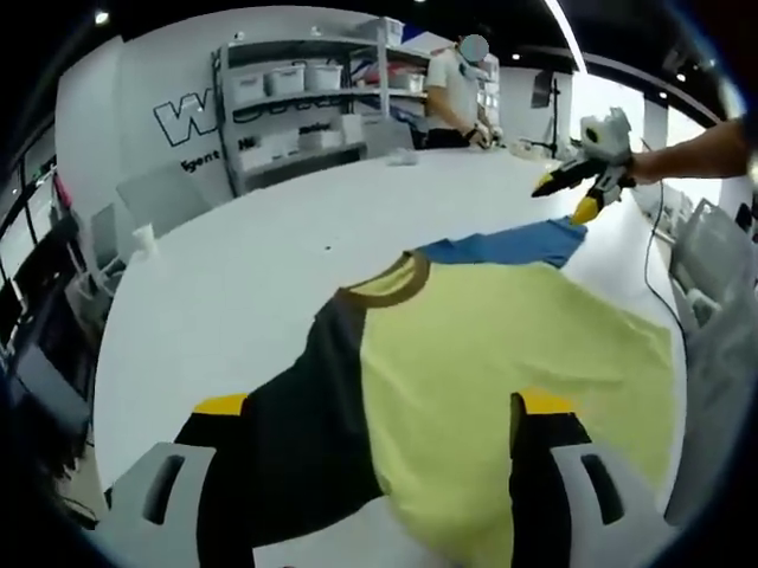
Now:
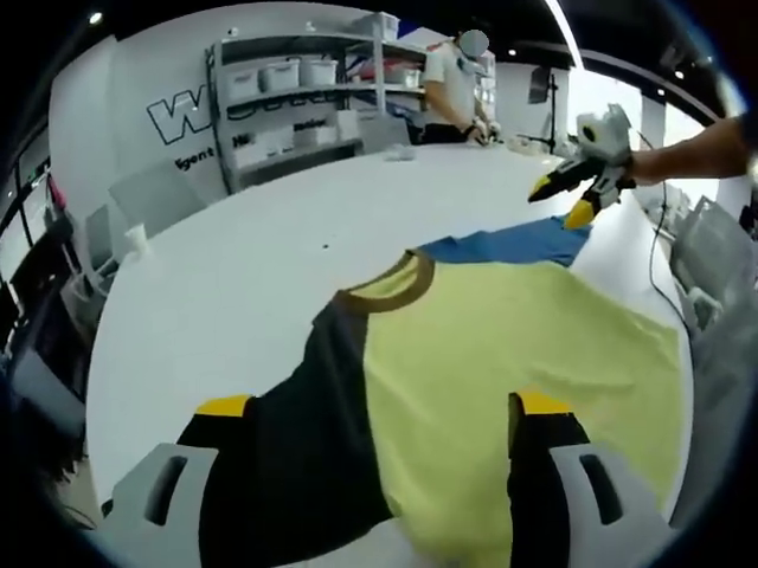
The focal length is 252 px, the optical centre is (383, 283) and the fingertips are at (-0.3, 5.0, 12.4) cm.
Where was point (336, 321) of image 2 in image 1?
[336, 317]
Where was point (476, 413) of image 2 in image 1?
[468, 405]
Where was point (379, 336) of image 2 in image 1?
[376, 330]
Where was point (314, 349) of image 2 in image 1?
[315, 342]
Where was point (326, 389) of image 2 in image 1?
[327, 386]
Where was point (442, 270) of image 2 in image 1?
[437, 270]
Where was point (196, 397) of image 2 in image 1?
[197, 395]
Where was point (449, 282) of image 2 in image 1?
[444, 281]
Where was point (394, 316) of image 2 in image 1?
[392, 312]
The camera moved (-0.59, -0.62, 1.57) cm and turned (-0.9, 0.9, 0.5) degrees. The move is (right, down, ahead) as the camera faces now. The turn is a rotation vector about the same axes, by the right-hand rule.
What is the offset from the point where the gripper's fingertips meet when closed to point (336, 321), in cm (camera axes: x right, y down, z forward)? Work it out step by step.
Match in image 1: (336, 317)
Lens distortion: small
Corrected for the turn = (336, 317) rotated by (0.9, -0.9, -0.5) degrees = (332, 314)
Parallax in y = 314 − 321 = -7 px, too small to triangulate
Depth by eye ≈ 24.1 cm
Right of the camera = (x − centre x) × depth / focal length = (336 − 383) × 24.1 / 252 = -4.5 cm
Down from the camera = (y − centre y) × depth / focal length = (321 − 283) × 24.1 / 252 = 3.6 cm
From the fingertips = (right, down, depth) − fingertips = (-4.5, 3.6, 24.1) − (-0.3, 5.0, 12.4) = (-4.2, -1.4, 11.7) cm
Would closing now pinch that exact spot? no
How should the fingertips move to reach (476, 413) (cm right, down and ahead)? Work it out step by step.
Match in image 1: (468, 405)
Lens distortion: too large to triangulate
Depth by eye ≈ 16.4 cm
Right of the camera ≈ 7.1 cm
Down from the camera ≈ 9.9 cm
From the fingertips = (right, down, depth) − fingertips = (7.1, 9.9, 16.4) − (-0.3, 5.0, 12.4) = (7.4, 4.9, 4.0) cm
Would closing now pinch that exact spot? no
